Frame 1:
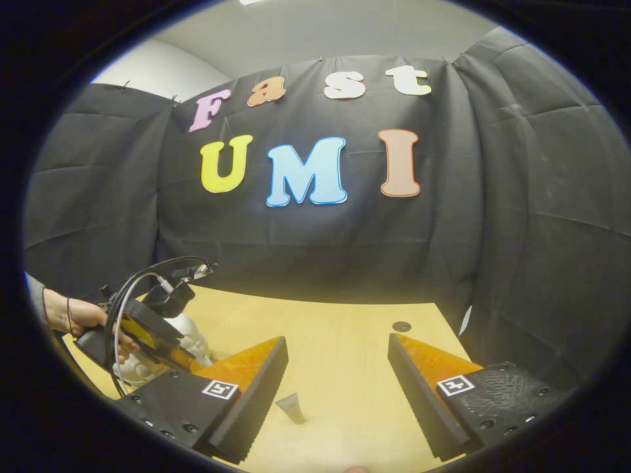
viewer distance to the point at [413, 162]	72.4 centimetres
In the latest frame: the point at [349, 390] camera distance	31.2 centimetres
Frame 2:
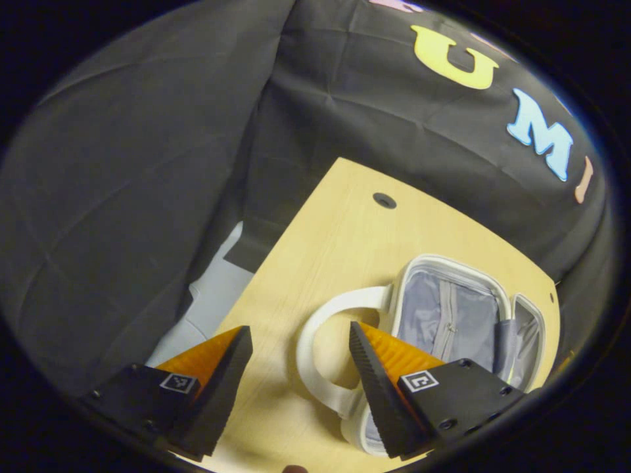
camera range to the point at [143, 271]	51.9 centimetres
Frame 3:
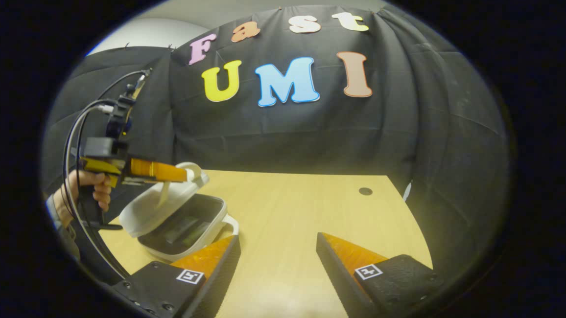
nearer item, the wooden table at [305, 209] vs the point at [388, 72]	the wooden table at [305, 209]
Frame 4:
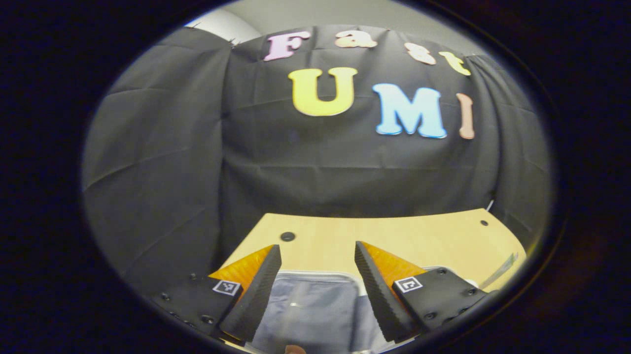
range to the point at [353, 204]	81.5 centimetres
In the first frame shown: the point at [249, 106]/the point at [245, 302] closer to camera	the point at [245, 302]
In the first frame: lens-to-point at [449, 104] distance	63.2 centimetres
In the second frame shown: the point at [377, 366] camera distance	8.2 centimetres
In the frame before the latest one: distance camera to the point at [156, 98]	90.2 centimetres
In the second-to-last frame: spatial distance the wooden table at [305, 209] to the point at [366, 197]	23.5 centimetres
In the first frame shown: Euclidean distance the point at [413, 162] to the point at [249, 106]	90.8 centimetres
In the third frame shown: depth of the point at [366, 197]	49.5 centimetres
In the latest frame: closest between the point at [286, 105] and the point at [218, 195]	the point at [286, 105]
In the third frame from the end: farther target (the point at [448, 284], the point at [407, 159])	the point at [407, 159]
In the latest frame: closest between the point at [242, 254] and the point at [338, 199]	the point at [242, 254]
